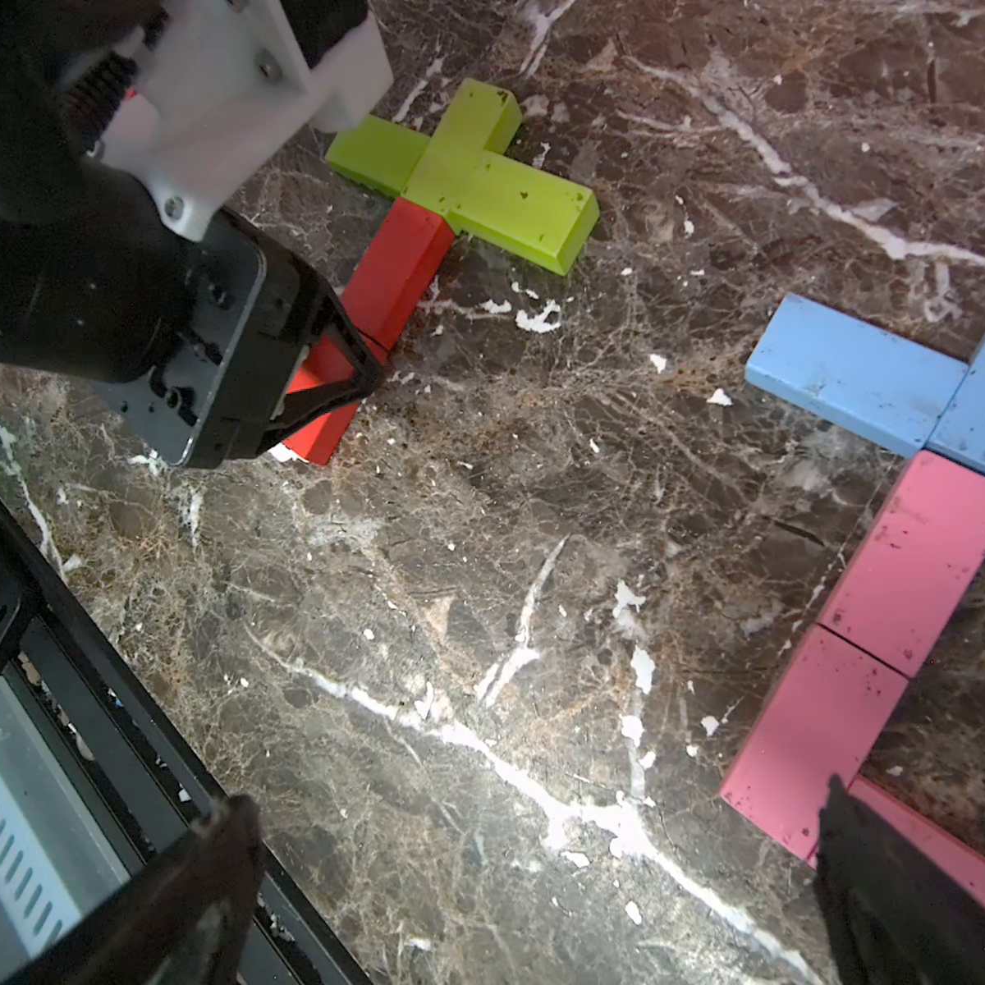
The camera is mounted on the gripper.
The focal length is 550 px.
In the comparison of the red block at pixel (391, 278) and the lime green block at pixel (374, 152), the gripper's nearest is the red block.
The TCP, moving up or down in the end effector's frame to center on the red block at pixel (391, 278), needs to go 6.1 cm up.
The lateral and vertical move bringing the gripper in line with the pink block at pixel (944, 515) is 12.4 cm right and 1.0 cm up.
